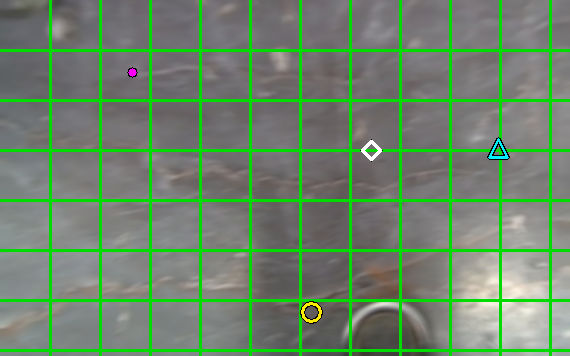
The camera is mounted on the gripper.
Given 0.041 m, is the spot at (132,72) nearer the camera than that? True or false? False
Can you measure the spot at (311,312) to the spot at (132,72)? 0.068 m
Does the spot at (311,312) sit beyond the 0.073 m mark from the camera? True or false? True
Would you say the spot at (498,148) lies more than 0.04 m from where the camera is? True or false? True
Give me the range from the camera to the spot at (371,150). 0.088 m
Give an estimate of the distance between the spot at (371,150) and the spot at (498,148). 0.031 m
